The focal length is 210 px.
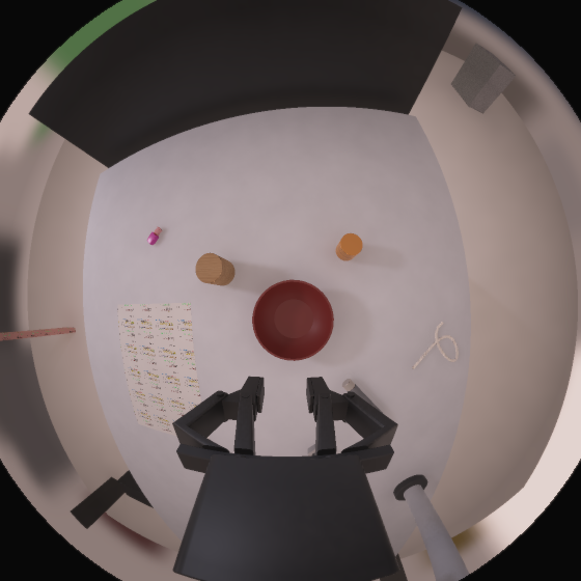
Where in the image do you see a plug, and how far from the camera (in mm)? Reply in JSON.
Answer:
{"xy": [154, 236], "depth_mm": 341}

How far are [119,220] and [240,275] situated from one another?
0.358m

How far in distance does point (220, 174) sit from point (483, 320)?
180.4 cm

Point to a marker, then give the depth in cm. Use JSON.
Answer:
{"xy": [354, 387], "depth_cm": 30.4}

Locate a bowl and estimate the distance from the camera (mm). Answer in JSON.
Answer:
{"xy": [293, 320], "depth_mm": 327}

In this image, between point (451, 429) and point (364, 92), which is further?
point (364, 92)

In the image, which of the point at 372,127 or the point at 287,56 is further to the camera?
the point at 372,127

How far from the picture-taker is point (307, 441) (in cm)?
32.0

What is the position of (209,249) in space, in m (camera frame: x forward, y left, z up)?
(0.345, 0.144, 0.072)

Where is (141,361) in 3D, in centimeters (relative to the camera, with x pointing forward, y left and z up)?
(34.6, 31.5, -15.0)

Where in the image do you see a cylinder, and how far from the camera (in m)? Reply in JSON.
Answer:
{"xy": [215, 270], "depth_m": 0.283}

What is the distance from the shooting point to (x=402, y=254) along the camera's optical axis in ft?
1.066

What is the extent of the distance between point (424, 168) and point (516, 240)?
6.423 feet

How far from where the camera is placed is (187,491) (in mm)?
327

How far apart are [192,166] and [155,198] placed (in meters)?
0.108

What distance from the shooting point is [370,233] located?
33.0 centimetres

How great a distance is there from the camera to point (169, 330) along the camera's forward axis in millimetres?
344

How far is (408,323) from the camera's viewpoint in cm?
31.9

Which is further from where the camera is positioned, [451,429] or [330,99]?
[330,99]

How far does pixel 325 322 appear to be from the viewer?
308 mm

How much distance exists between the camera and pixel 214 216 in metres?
0.348
